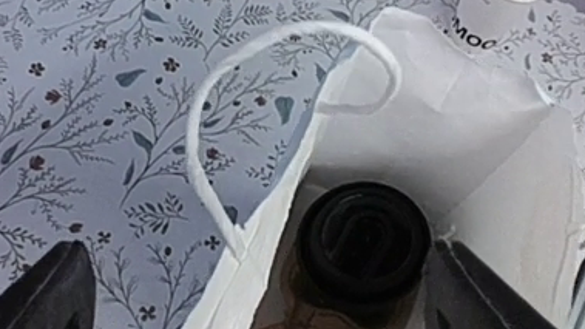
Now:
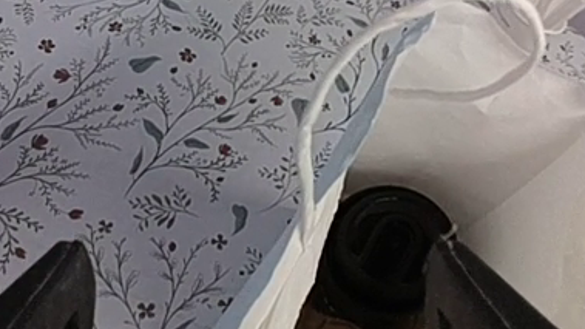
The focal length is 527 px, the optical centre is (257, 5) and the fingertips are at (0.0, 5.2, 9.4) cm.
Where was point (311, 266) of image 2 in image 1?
[255, 276]
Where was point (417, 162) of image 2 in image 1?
[387, 158]
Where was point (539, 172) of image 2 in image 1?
[501, 163]
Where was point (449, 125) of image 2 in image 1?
[410, 124]
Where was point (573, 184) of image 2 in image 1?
[529, 176]
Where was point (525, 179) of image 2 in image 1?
[487, 170]
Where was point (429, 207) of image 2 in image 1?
[401, 201]
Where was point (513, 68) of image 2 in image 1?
[457, 70]
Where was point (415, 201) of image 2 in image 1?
[385, 196]
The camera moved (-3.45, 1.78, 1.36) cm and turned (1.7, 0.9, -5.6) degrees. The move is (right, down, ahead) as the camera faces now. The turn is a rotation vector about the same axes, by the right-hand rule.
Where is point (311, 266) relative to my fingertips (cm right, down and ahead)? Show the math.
Same point in image 1: (255, 276)
Lens distortion: too large to triangulate
Depth by eye ≈ 17.8 cm
Right of the camera ≈ 2.0 cm
Down from the camera ≈ 9.6 cm
From the fingertips = (right, down, depth) - fingertips = (2.0, 9.6, 17.8) - (0.0, 5.2, 9.4) = (2.0, 4.4, 8.4) cm
If I closed now, would that point be between the fingertips? no
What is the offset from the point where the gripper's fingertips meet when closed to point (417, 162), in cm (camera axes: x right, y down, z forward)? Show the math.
Same point in image 1: (387, 158)
Lens distortion: too large to triangulate
Depth by eye ≈ 31.1 cm
Right of the camera ≈ 10.0 cm
Down from the camera ≈ 9.9 cm
From the fingertips = (right, down, depth) - fingertips = (10.0, 9.9, 31.1) - (0.0, 5.2, 9.4) = (10.0, 4.7, 21.7) cm
If I closed now, would that point be between the fingertips? no
